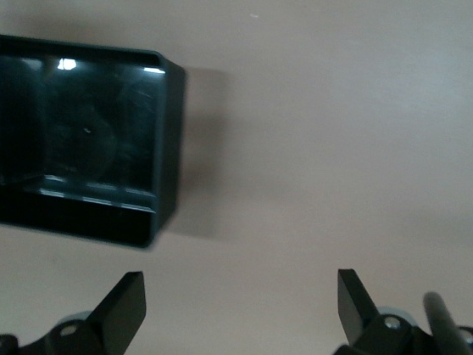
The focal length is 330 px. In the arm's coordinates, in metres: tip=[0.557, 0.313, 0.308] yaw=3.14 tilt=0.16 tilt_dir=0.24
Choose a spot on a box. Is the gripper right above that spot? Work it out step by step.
Box: at (164, 154)
Spot straight below the gripper: (286, 164)
Offset right in the image ~ -0.142 m
Offset up in the image ~ 0.025 m
Image right, in the arm's axes = (cos(yaw), sin(yaw)) = (cos(3.14), sin(3.14)) = (-1.000, 0.002)
Image up, in the arm's axes = (-sin(yaw), cos(yaw)) = (-0.002, -1.000)
Move = offset right * image right + offset up * image up = -0.142 * (-1.000, 0.002) + 0.025 * (-0.002, -1.000) = (0.142, -0.025) m
New position = tip + move = (0.557, 0.313) + (0.142, -0.025) = (0.699, 0.288) m
Length of the move = sqrt(0.142**2 + (-0.025)**2) = 0.144 m
Lined up (within 0.02 m)? 0.144 >= 0.02, so no
